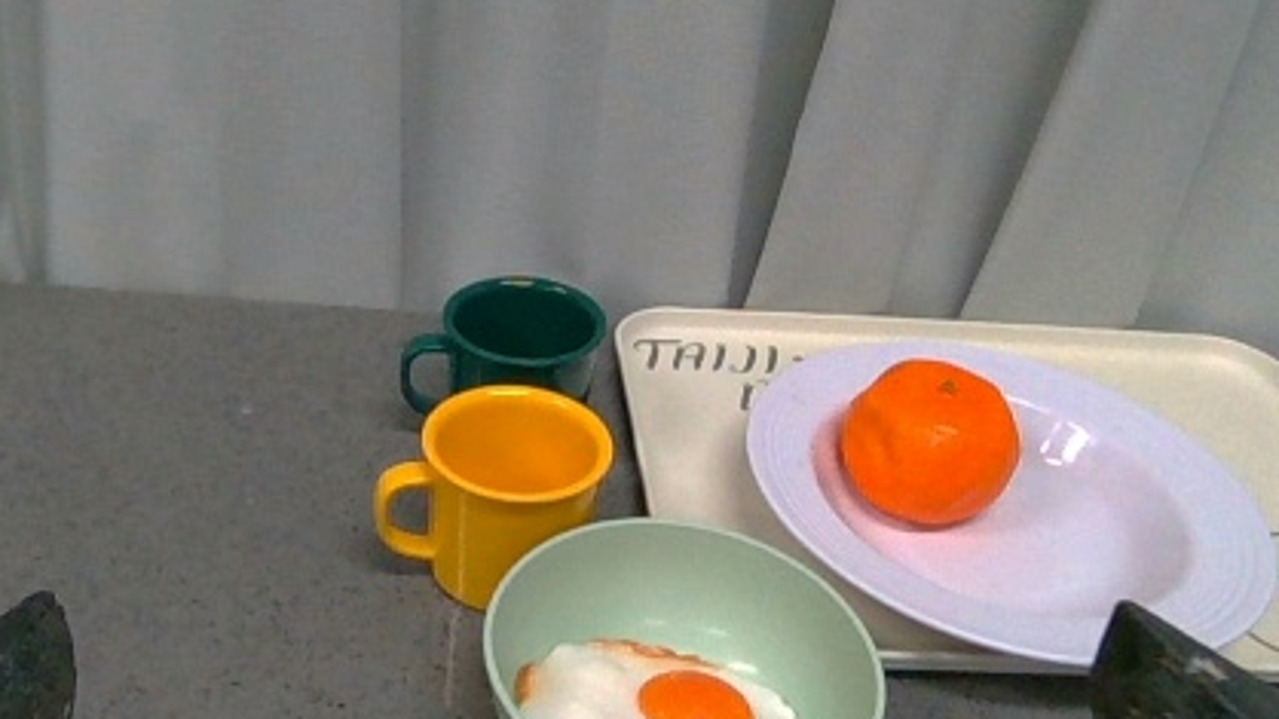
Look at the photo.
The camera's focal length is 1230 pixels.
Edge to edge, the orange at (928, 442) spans 2.8 inches.
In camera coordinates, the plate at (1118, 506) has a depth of 22.7 inches.
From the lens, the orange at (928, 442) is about 20.6 inches away.
